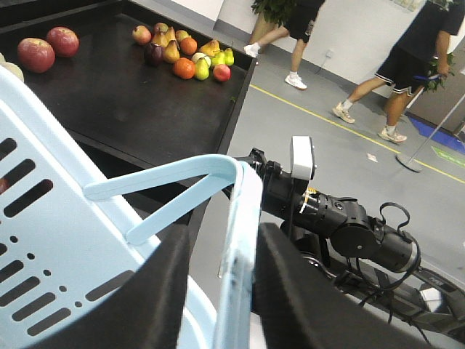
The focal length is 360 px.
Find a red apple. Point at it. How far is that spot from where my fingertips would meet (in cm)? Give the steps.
Where the fingertips would meet: at (225, 248), depth ≈ 12.0 cm
Red apple: at (36, 54), depth ≈ 100.0 cm
Ahead = object depth - fingertip depth = 100.0 - 12.0 = 88.0 cm
Right of the fingertips ≈ -51.8 cm
Down from the fingertips ≈ -31.7 cm
Straight-line distance = √(ahead² + right² + down²) = √(88.0² + (-51.8)² + (-31.7)²) = 106.9 cm
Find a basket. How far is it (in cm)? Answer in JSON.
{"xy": [75, 241], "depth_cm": 24.1}
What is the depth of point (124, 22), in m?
1.760
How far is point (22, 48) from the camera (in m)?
1.000
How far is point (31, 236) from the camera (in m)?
0.244
